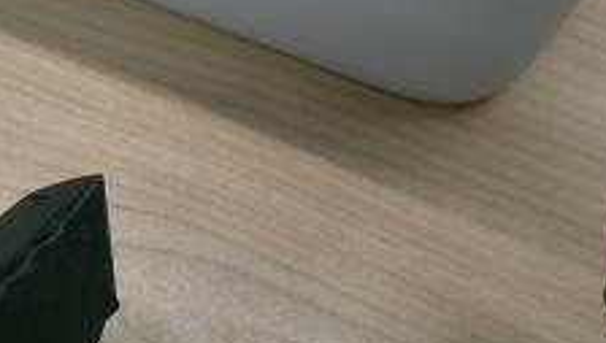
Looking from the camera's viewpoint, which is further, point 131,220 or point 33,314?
point 131,220

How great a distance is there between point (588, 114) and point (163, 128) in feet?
0.360

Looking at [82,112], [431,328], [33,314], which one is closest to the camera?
[33,314]

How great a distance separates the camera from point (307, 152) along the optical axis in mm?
141

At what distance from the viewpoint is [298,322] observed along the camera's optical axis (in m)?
0.121

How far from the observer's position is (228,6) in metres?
0.143

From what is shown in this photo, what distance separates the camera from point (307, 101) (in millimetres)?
149

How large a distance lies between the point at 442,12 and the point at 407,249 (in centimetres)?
5.2

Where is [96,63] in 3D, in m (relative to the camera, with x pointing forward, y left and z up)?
(0.150, 0.053, 0.028)

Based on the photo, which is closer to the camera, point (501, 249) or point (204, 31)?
point (501, 249)

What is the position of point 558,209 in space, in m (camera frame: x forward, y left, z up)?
(0.139, -0.061, -0.009)

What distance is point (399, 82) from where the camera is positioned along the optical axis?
14.3 centimetres

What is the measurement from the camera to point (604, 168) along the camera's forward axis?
0.145 metres

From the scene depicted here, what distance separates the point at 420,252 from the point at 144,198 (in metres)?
0.063

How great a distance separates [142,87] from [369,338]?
0.082 meters

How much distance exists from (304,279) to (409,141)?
1.75 inches

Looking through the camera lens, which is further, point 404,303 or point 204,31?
point 204,31

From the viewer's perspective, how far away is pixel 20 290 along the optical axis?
0.067 m

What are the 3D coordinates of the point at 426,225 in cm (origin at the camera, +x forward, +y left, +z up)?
(13.4, -2.8, -1.2)

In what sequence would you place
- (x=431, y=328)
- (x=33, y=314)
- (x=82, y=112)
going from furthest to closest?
(x=82, y=112) > (x=431, y=328) > (x=33, y=314)

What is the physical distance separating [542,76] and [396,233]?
0.065 meters

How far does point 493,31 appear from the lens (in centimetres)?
12.3

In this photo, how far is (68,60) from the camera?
0.491 ft
